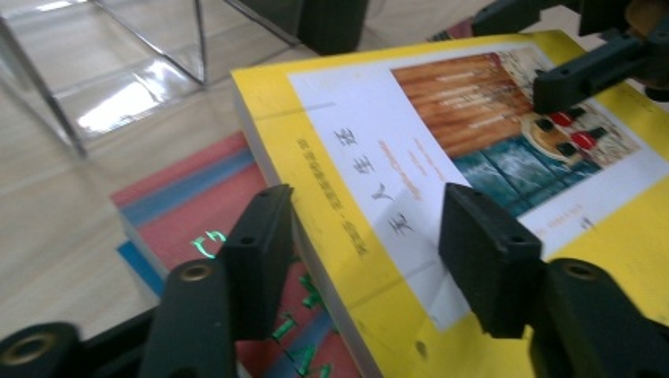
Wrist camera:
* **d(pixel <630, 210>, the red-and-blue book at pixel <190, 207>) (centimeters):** 17.4
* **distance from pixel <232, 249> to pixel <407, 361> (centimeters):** 4.7
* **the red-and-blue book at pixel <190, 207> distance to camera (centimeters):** 11.2
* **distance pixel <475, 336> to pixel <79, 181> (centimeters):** 18.1
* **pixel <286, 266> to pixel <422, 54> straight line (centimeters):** 12.7
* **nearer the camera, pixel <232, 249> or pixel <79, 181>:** pixel <232, 249>
